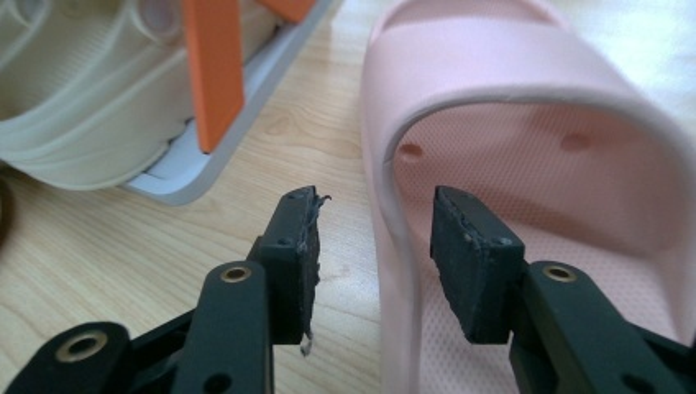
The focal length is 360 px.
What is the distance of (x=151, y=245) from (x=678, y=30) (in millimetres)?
294

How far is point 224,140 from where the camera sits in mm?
199

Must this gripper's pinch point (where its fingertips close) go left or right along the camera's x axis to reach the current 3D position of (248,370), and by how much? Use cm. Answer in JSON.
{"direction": "left", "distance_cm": 2.3}

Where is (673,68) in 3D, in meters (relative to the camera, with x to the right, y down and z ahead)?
(0.158, -0.062, 0.172)

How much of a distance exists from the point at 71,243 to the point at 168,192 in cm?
7.0

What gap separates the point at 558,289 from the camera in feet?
0.207

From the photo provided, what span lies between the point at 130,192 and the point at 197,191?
0.050 metres

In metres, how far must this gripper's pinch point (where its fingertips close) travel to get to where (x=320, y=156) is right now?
0.088

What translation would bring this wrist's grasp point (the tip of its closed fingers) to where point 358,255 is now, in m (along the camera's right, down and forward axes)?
(-0.004, 0.020, 0.049)

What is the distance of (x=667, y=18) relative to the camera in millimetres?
186

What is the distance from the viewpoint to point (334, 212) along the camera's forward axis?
0.573 ft

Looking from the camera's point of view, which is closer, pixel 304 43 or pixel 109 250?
pixel 109 250

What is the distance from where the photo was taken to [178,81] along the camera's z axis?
0.193 m

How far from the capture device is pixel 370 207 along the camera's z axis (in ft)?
0.553

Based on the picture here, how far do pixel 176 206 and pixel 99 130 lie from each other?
0.171 ft

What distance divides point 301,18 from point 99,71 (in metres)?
0.125

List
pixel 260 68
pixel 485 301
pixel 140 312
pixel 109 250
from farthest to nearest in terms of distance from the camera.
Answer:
pixel 260 68
pixel 109 250
pixel 140 312
pixel 485 301

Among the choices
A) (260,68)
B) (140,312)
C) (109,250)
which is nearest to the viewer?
(140,312)

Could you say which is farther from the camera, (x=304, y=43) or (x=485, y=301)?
(x=304, y=43)

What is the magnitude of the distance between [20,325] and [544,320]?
0.788 feet

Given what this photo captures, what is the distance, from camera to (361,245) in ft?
0.535

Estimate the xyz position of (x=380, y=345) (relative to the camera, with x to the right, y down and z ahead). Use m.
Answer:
(0.013, 0.059, 0.141)

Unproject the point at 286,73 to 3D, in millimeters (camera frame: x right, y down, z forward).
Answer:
(-40, -81, 232)

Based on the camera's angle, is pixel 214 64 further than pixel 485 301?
Yes

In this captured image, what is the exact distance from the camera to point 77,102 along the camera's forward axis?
6.42 inches

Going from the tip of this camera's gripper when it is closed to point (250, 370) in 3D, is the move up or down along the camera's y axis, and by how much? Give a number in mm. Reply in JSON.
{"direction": "down", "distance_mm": 18}

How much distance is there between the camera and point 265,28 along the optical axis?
0.224 m
